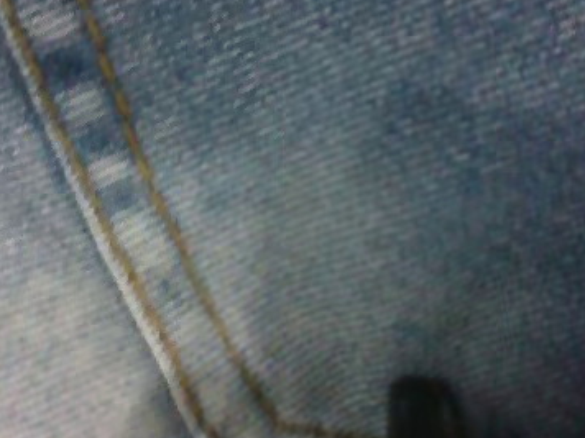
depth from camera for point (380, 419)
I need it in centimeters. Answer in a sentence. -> Point (380, 419) sits 12 centimeters from the camera.
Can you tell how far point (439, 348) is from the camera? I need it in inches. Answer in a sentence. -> Point (439, 348) lies at roughly 5 inches from the camera.
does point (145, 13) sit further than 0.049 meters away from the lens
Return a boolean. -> true
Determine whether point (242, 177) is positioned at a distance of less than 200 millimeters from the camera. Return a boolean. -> true
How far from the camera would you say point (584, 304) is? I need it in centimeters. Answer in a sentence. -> Relative to the camera, point (584, 304) sits at a depth of 12 centimeters.
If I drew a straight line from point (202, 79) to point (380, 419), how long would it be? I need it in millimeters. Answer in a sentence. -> Measured point to point, point (202, 79) and point (380, 419) are 46 millimeters apart.
